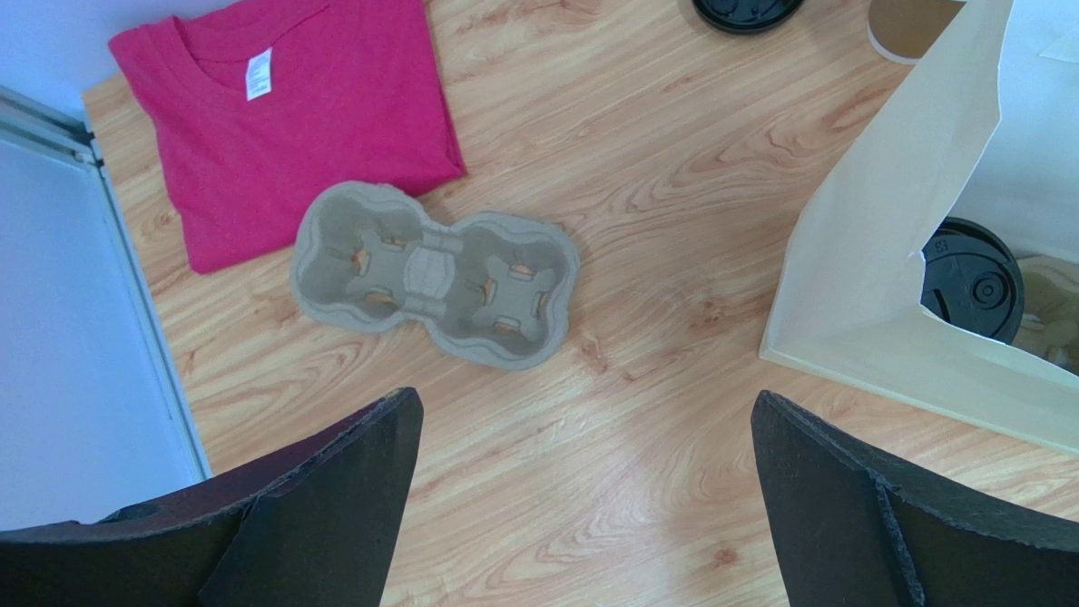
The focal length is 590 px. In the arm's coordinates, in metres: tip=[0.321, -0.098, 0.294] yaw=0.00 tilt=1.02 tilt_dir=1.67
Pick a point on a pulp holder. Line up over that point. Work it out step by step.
Pulp holder: at (477, 276)
Where the gripper would land: (653, 411)
Gap right in the picture ≈ -0.129 m
Gap up in the picture ≈ 0.100 m
Picture right, in the arm's axes = (cos(yaw), sin(yaw)) = (cos(0.00), sin(0.00)) = (1.000, 0.000)
Picture up, in the arm's axes = (-sin(yaw), cos(yaw)) = (0.000, 1.000)
Move = gap right × picture right + gap up × picture up = -0.129 × (1.000, 0.000) + 0.100 × (0.000, 1.000) = (-0.129, 0.100) m
New position = tip + move = (0.321, -0.098) + (-0.129, 0.100) = (0.192, 0.002) m
Distance to move = √((-0.129)² + 0.100²) = 0.163 m
Lined up before the move (within 0.02 m)? 0.163 ≥ 0.02, so no
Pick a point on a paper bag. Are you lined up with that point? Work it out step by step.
Paper bag: at (1058, 64)
Where the gripper would land: (653, 411)
Gap right in the picture ≈ 0.156 m
Gap up in the picture ≈ 0.120 m
Picture right, in the arm's axes = (cos(yaw), sin(yaw)) = (cos(0.00), sin(0.00)) = (1.000, 0.000)
Picture up, in the arm's axes = (-sin(yaw), cos(yaw)) = (0.000, 1.000)
Move = gap right × picture right + gap up × picture up = 0.156 × (1.000, 0.000) + 0.120 × (0.000, 1.000) = (0.156, 0.120) m
New position = tip + move = (0.321, -0.098) + (0.156, 0.120) = (0.477, 0.022) m
Distance to move = √(0.156² + 0.120²) = 0.197 m
Lined up (within 0.02 m)? 0.197 ≥ 0.02, so no
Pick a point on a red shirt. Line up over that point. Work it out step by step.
Red shirt: at (348, 122)
Where the gripper would land: (653, 411)
Gap right in the picture ≈ -0.236 m
Gap up in the picture ≈ 0.226 m
Picture right, in the arm's axes = (cos(yaw), sin(yaw)) = (cos(0.00), sin(0.00)) = (1.000, 0.000)
Picture up, in the arm's axes = (-sin(yaw), cos(yaw)) = (0.000, 1.000)
Move = gap right × picture right + gap up × picture up = -0.236 × (1.000, 0.000) + 0.226 × (0.000, 1.000) = (-0.236, 0.226) m
New position = tip + move = (0.321, -0.098) + (-0.236, 0.226) = (0.085, 0.128) m
Distance to move = √((-0.236)² + 0.226²) = 0.327 m
Lined up before the move (within 0.02 m)? 0.327 ≥ 0.02, so no
